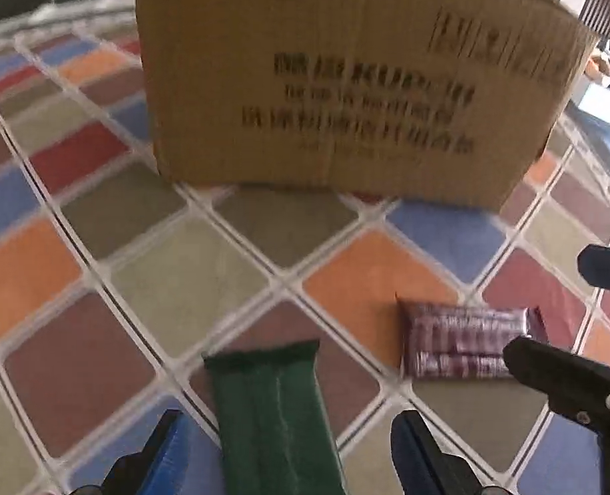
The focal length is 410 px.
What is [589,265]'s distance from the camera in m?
0.139

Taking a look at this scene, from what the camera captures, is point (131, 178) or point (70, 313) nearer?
point (70, 313)

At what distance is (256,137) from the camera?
0.720 ft

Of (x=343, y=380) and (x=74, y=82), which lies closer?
(x=343, y=380)

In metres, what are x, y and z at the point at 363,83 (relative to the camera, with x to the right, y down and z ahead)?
(0.029, -0.082, 0.192)

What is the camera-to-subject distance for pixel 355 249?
232 millimetres

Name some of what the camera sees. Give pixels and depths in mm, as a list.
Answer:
- cardboard box (349, 60): 182 mm
- green snack packet (280, 447): 149 mm

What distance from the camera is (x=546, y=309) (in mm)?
222

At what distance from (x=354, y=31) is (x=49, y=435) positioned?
23.0 cm

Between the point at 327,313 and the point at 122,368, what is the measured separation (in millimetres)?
104

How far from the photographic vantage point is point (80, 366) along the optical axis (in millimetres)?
169

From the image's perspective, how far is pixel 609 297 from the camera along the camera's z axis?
0.239 metres

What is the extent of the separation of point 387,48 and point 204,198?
0.138m

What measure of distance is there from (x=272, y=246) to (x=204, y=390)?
0.089m

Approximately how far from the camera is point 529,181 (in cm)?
30.4

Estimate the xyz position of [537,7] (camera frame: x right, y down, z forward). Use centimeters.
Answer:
(10.8, -11.9, 14.6)

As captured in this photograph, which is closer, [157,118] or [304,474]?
[304,474]

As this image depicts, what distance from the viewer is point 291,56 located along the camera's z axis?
0.180m
